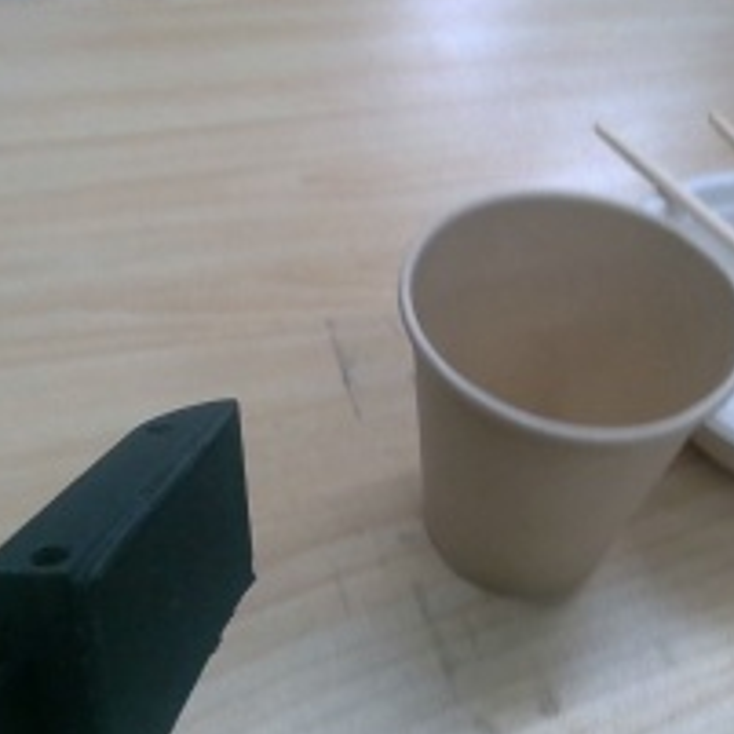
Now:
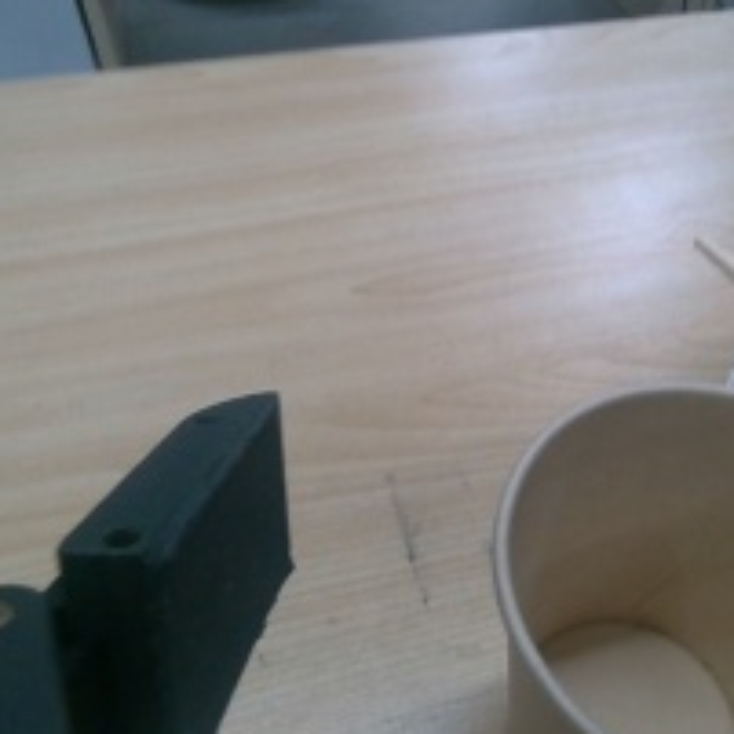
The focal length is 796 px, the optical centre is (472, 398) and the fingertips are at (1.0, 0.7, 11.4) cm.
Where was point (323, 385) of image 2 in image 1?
[271, 250]
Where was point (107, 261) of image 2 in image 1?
[77, 147]
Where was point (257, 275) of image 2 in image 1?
[214, 164]
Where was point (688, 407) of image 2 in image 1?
[564, 210]
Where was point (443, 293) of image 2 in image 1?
[382, 184]
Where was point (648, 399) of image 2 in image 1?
[530, 201]
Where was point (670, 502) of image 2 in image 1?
[554, 303]
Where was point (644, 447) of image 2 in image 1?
[530, 247]
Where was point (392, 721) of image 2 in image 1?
[326, 498]
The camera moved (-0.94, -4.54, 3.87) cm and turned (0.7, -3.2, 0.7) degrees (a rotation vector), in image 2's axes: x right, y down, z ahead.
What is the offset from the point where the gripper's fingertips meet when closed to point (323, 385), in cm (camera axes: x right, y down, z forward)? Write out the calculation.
Same point in image 1: (271, 250)
Lens distortion: small
With the camera's turn undone = (271, 250) rotated by (-0.7, 3.2, -0.7) degrees = (316, 264)
Parallax in y = 264 - 385 = -121 px
Pixels from centre = 264 - 398 = -134 px
Depth = (focal length · move down - pixels from centre · move ahead) / parallax = (796 · (-4.54) - (-134) · 3.87) / (-121) = (-3613.84 - (-518.58)) / (-121) = -3095.26 / (-121) = 25.6 cm
Right of the camera = (x - centre x) · depth / focal length = (323 - 472) · 25.6 / 796 = -4.8 cm
Down from the camera = (y - centre y) · depth / focal length = (385 - 398) · 25.6 / 796 = -0.4 cm
From the fingertips = (right, down, depth) - fingertips = (-4.8, -0.4, 25.6) - (1.0, 0.7, 11.4) = (-5.8, -1.1, 14.2) cm
Would closing now pinch that exact spot? no
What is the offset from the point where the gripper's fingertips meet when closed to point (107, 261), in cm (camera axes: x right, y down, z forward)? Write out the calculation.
Same point in image 1: (77, 147)
Lens distortion: small
With the camera's turn undone = (77, 147) rotated by (-0.7, 3.2, -0.7) degrees = (129, 168)
Parallax in y = 168 - 261 = -93 px
Pixels from centre = 168 - 398 = -230 px
Depth = (focal length · move down - pixels from centre · move ahead) / parallax = (796 · (-4.54) - (-230) · 3.87) / (-93) = (-3613.84 - (-890.1)) / (-93) = -2723.74 / (-93) = 29.3 cm
Right of the camera = (x - centre x) · depth / focal length = (107 - 472) · 29.3 / 796 = -13.4 cm
Down from the camera = (y - centre y) · depth / focal length = (261 - 398) · 29.3 / 796 = -5.0 cm
From the fingertips = (right, down, depth) - fingertips = (-13.4, -5.0, 29.3) - (1.0, 0.7, 11.4) = (-14.4, -5.7, 17.9) cm
Would closing now pinch that exact spot? no
